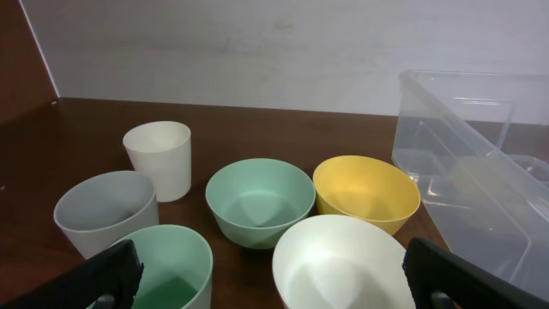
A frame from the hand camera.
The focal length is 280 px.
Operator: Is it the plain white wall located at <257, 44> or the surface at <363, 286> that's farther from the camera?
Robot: It would be the plain white wall located at <257, 44>.
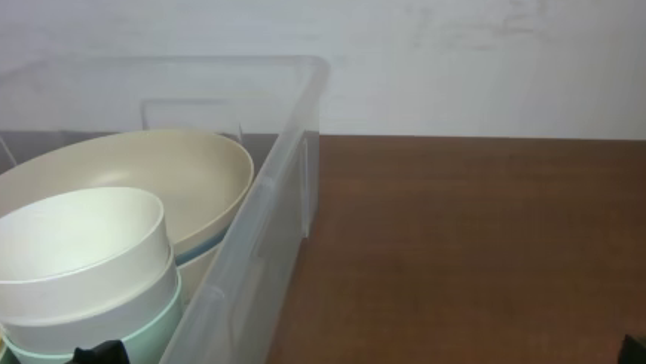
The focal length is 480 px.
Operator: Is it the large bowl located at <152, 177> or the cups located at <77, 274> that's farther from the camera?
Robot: It would be the large bowl.
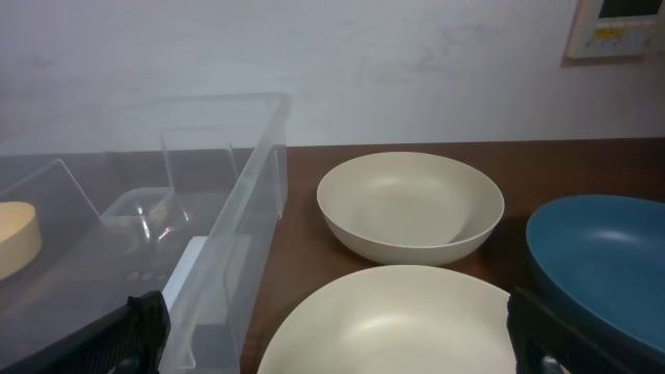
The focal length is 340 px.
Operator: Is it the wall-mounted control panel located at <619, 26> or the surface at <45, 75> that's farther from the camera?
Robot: It would be the surface at <45, 75>.
